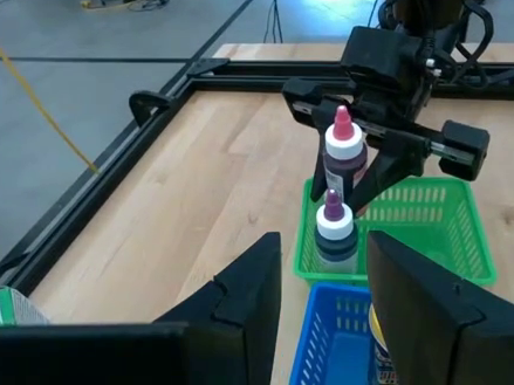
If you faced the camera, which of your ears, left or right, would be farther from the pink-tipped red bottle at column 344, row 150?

right

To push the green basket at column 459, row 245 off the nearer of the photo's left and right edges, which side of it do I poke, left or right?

left

